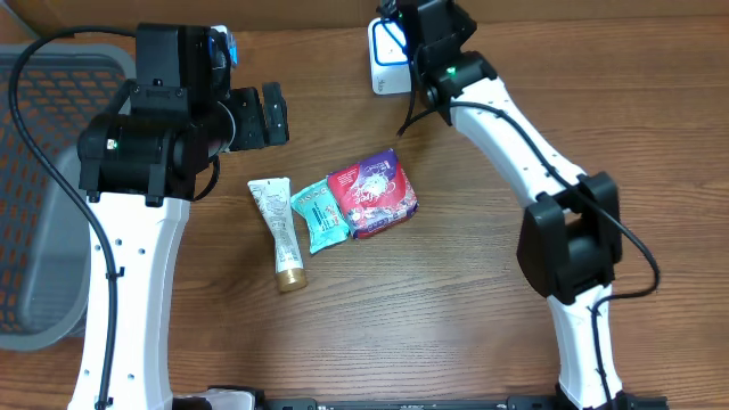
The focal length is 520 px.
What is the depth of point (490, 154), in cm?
60.3
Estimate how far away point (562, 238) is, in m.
0.514
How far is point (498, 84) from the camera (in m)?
0.609
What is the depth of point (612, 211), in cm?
51.8
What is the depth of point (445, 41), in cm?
65.8
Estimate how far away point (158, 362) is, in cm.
40.9
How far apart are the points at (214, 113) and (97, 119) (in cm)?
12.3
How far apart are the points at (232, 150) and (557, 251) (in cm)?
35.7
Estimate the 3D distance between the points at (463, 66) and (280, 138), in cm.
23.9
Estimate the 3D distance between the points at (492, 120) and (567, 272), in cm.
18.4
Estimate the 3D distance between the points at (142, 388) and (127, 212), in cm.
13.1
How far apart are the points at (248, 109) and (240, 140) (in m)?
0.035
